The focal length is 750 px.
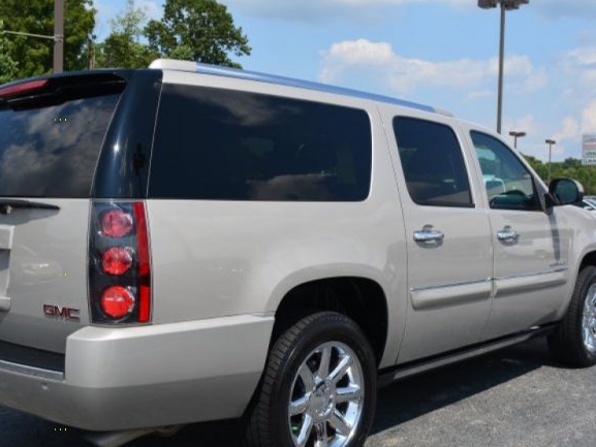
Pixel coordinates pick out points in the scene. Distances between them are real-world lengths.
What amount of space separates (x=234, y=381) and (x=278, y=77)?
5.00ft

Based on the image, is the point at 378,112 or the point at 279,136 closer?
the point at 279,136

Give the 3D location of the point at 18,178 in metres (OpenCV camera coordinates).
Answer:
(-1.21, -0.20, 3.19)

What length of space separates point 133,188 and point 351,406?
5.28ft

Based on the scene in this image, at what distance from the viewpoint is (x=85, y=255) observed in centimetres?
283

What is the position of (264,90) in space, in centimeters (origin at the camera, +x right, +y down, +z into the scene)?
(-16, -63, 354)

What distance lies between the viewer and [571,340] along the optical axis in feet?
19.0

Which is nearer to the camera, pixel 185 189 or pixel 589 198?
pixel 185 189

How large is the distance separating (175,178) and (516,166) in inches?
125

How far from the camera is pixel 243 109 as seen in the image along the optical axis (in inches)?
133

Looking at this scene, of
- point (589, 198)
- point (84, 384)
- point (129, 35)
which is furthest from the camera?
point (129, 35)

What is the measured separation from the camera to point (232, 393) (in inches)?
123

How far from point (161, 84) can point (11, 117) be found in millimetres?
872

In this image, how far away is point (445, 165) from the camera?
4592mm

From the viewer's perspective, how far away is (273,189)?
337cm

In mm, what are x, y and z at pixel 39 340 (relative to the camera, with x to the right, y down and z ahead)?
(-1054, 477, 3015)

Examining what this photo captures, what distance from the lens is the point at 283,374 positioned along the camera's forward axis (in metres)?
3.27

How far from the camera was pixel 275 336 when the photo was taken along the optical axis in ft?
11.2

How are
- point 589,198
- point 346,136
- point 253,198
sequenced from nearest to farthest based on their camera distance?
point 253,198 < point 346,136 < point 589,198

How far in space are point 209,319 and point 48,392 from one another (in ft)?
2.23

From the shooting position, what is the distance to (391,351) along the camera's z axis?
4.04 metres

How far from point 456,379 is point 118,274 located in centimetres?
347

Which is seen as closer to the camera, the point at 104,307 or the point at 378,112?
the point at 104,307
